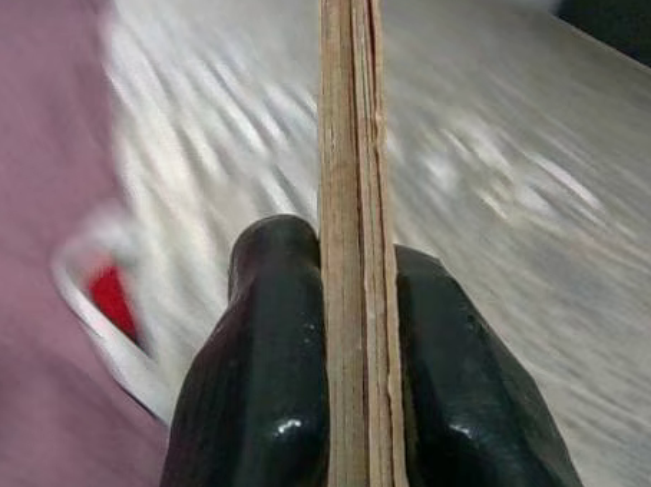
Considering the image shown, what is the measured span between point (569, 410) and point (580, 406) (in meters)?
0.010

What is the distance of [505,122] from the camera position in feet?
2.299

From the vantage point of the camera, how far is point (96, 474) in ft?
0.644

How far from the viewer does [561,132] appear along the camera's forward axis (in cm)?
73.8

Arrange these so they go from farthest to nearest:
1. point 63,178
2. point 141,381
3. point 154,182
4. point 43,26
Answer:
point 43,26 → point 154,182 → point 63,178 → point 141,381

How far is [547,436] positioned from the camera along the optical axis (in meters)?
0.062

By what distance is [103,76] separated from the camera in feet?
1.488

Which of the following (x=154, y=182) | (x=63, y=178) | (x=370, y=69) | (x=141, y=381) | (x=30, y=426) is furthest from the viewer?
(x=154, y=182)

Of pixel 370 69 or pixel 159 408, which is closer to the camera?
pixel 370 69

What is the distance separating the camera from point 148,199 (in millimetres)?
367

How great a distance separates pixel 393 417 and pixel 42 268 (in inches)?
9.17

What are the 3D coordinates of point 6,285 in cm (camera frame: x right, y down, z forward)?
(-13.5, 1.8, 24.1)

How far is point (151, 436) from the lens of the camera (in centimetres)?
21.7

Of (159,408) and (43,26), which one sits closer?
(159,408)

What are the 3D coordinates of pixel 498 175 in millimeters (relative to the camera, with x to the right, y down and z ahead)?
(165, -66, 566)

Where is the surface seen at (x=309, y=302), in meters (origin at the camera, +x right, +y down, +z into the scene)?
(-0.002, 0.007, 0.071)

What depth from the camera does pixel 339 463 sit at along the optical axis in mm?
69

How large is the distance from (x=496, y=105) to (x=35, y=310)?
2.109 feet

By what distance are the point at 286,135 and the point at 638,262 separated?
322 mm

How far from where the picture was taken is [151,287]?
0.304m

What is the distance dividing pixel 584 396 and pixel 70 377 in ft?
0.922

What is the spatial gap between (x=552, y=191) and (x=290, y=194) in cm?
29.0
